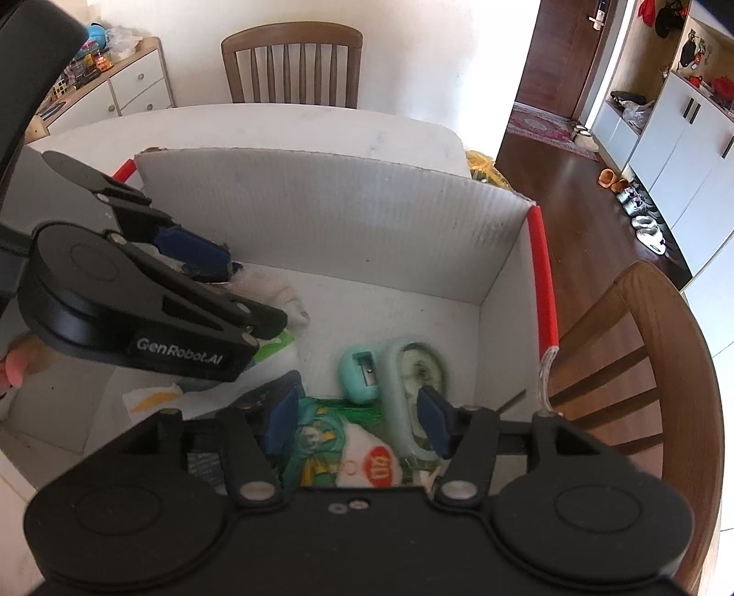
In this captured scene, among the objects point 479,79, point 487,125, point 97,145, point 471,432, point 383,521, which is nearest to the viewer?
point 383,521

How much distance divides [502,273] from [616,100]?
2.766 meters

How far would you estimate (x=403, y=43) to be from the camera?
832 millimetres

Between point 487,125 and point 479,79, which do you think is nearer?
point 479,79

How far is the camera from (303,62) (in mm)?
877

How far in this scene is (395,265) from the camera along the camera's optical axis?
25.3cm

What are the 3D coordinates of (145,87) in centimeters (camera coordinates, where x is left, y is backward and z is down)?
(76.6, -84.7, -81.8)

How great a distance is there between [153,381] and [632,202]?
2338 mm

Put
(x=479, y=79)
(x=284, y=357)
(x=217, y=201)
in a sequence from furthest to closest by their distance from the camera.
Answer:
(x=479, y=79)
(x=217, y=201)
(x=284, y=357)

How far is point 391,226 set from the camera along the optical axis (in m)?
0.227

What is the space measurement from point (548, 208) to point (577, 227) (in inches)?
7.06

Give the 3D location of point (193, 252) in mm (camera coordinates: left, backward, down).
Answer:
(97, -183, -38)

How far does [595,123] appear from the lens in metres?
1.922

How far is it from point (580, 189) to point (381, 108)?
1.375m

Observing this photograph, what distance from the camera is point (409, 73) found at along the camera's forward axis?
924 mm

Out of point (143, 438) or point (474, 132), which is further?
point (474, 132)

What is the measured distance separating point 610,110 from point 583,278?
1.662 metres

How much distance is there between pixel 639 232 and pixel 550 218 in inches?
25.10

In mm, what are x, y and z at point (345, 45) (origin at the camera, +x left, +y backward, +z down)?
(43, -780, -796)

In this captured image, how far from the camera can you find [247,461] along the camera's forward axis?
6.6 cm

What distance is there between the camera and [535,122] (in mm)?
2027

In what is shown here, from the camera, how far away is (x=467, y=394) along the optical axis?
22.6 centimetres

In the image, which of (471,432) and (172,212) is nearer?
(471,432)
